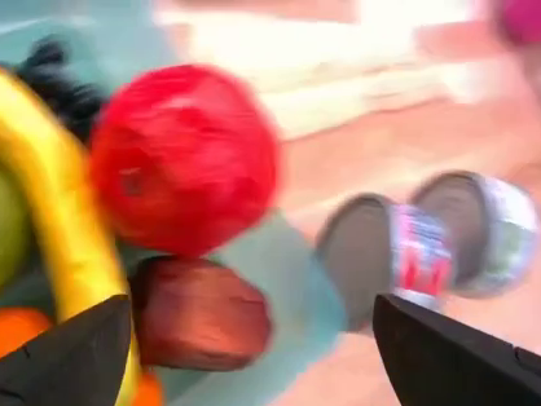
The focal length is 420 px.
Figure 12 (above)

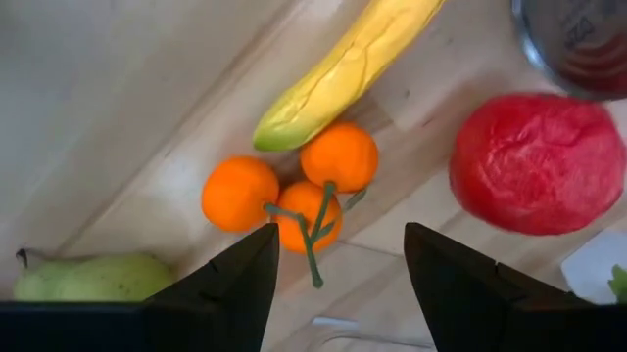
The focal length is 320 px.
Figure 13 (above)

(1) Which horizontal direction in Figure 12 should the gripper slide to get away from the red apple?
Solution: Right.
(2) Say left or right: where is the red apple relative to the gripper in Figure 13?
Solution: Right.
